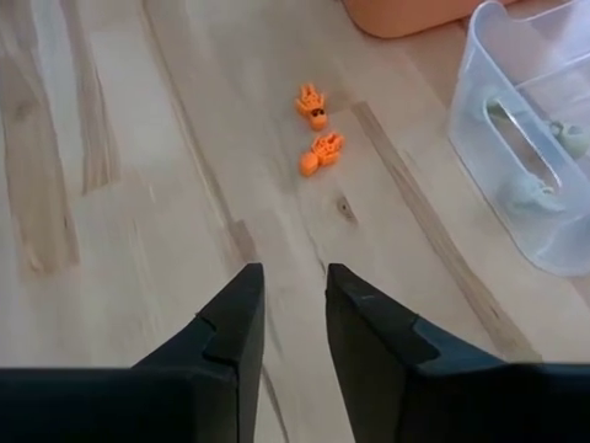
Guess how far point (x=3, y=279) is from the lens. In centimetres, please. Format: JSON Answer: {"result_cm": 25.2}
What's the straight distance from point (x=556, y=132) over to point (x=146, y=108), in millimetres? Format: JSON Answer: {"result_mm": 270}
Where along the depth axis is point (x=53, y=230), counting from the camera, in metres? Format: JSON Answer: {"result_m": 0.263}
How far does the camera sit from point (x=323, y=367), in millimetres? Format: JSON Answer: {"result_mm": 220}
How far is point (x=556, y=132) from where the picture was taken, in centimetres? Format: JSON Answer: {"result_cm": 24.1}
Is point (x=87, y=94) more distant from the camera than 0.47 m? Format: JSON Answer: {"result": false}
